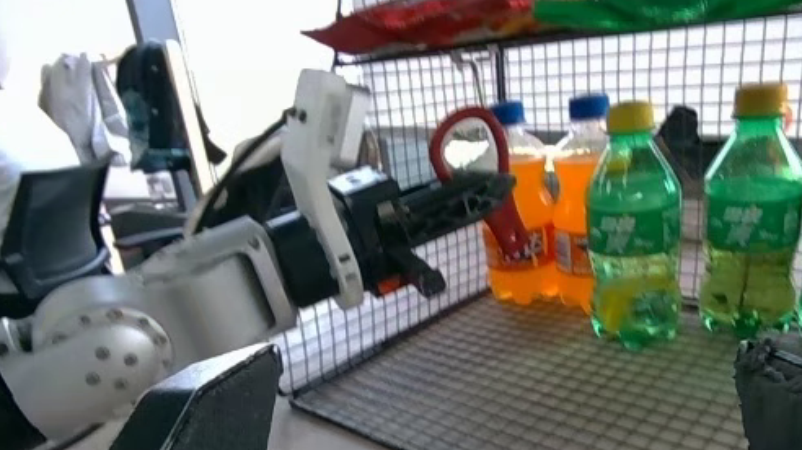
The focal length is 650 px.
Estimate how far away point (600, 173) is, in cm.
41.4
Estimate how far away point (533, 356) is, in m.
0.447
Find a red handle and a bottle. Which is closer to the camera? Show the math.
Red handle: pixel (512, 243), depth ≈ 50.1 cm
Bottle: pixel (636, 191), depth ≈ 40.0 cm
Comparison: 40.0 < 50.1
Answer: bottle
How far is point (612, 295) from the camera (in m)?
0.428
